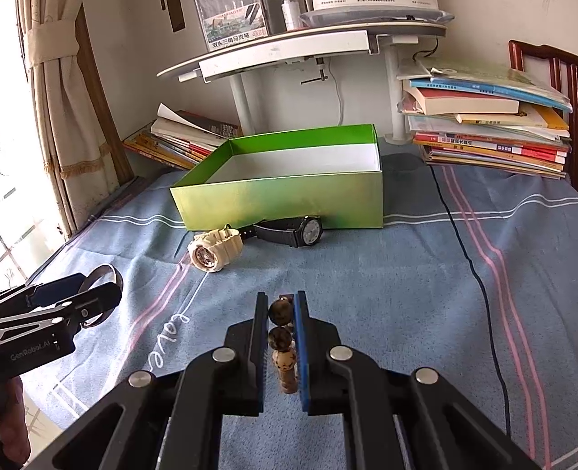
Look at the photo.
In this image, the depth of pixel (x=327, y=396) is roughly 6cm.
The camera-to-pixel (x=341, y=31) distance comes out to 28cm.
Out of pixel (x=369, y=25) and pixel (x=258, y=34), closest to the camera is pixel (x=369, y=25).
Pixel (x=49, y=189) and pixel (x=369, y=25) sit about 66cm from each other.
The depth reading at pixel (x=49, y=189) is 42cm.
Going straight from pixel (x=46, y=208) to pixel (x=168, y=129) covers 36cm.
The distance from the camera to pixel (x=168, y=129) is 53cm.
